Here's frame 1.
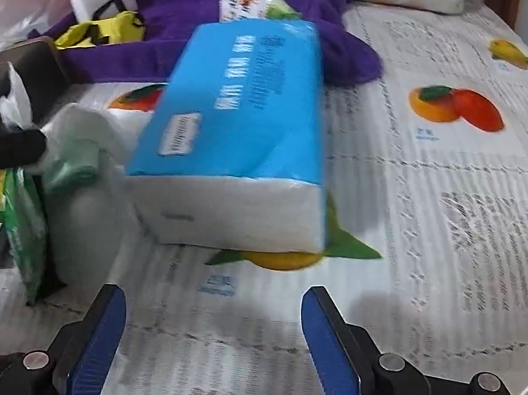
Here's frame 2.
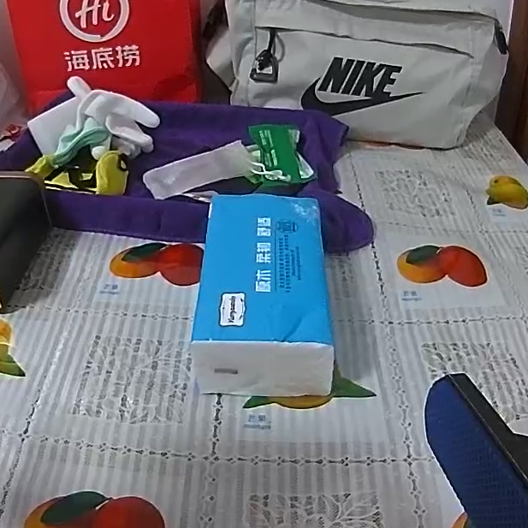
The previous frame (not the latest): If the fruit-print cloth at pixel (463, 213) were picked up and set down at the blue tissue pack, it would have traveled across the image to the left.
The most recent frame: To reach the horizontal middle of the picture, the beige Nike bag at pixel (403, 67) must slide left.
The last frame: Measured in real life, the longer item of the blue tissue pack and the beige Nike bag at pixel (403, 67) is the beige Nike bag.
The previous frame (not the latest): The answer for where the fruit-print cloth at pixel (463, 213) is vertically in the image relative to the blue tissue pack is down.
